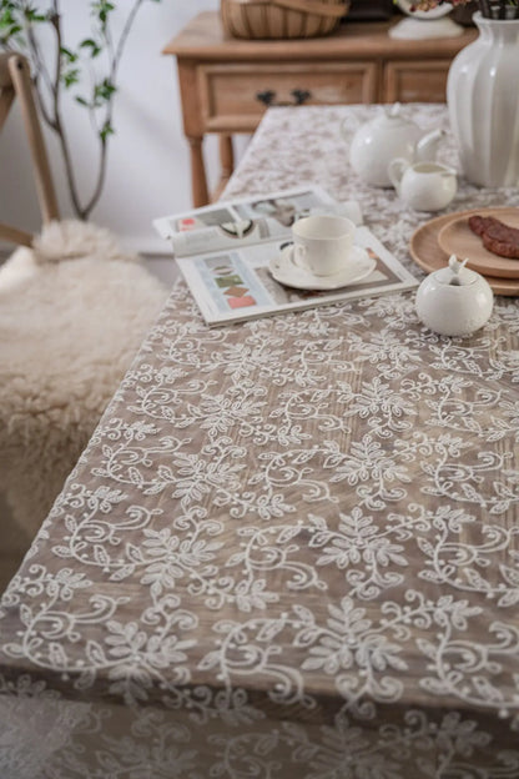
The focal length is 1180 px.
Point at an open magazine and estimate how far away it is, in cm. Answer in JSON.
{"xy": [251, 249], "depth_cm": 183.5}
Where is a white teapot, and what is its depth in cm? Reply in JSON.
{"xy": [389, 145], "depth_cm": 198.2}
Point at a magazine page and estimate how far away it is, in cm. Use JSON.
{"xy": [265, 295], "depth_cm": 169.7}
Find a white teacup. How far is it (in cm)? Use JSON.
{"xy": [322, 244], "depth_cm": 168.3}
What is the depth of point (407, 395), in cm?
148.7
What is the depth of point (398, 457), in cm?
139.7
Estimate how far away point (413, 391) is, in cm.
149.1
